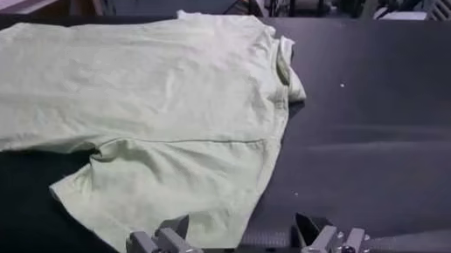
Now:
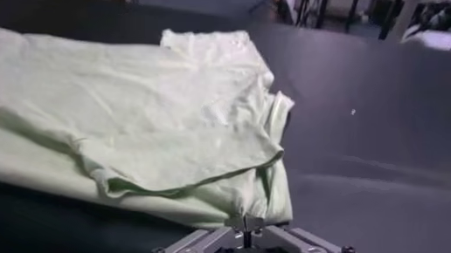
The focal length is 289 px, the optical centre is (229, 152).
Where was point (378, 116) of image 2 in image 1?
[369, 85]
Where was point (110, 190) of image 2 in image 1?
moved
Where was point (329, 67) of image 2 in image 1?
[314, 48]
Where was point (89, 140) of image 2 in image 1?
moved
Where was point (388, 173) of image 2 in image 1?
[389, 134]
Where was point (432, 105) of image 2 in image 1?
[417, 69]
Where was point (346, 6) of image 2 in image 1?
out of view
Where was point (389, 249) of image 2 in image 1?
[405, 200]
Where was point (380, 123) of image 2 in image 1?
[372, 91]
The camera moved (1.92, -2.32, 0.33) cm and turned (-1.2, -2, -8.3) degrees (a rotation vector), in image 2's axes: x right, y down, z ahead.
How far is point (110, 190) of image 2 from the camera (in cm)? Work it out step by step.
In image 1: it moved, so can't triangulate
Depth by eye: about 25.1 cm
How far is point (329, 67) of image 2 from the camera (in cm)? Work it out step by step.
In image 1: (314, 48)
Lens distortion: small
Without the rotation = (314, 48) rotated by (1.2, 2, 8.3) degrees = (341, 54)
Shift in y = 54 - 67 = -13 px
Pixels from centre = 54 - 152 = -98 px
Depth = (focal length * move down - pixels from centre * move ahead) / shift = (289 * (-2.32) - (-98) * 0.33) / (-13) = (-670.48 - (-32.34)) / (-13) = -638.14 / (-13) = 49.1 cm
